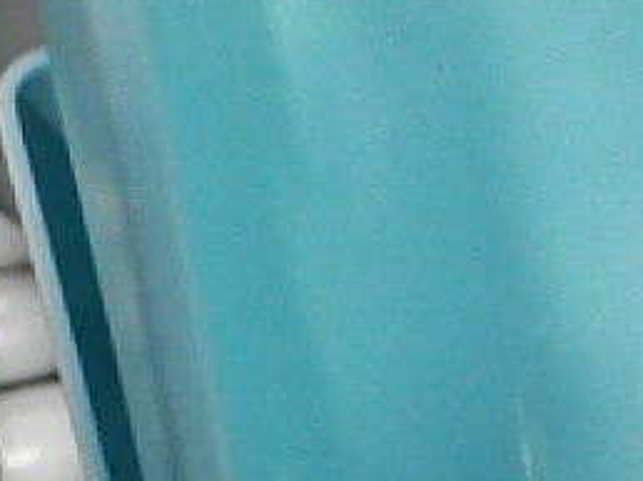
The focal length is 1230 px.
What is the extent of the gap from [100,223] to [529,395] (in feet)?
0.309

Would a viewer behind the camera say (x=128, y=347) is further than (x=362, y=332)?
No

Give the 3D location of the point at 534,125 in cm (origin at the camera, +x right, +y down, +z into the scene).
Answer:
(3.7, -2.0, 21.6)

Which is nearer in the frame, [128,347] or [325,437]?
[128,347]

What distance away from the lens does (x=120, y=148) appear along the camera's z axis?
12.3 cm

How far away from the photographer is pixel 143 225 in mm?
120

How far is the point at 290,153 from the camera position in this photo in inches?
8.38

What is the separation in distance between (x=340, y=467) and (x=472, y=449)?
0.022m

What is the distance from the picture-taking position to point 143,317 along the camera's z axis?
0.415 feet

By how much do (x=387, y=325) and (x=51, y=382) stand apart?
0.547 feet

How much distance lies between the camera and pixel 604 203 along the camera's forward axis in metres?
0.215

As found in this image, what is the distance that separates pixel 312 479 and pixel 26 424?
0.159 metres

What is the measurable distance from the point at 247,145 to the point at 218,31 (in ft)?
0.065

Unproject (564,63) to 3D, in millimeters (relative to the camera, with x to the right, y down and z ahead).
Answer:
(42, -31, 218)

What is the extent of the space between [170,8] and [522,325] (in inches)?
3.09

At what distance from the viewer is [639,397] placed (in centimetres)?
20.8

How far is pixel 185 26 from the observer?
20.6 centimetres

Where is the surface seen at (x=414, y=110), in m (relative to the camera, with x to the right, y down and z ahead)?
(0.016, -0.022, 0.215)

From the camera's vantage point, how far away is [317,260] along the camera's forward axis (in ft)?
0.691

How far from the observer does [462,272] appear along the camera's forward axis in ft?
0.687
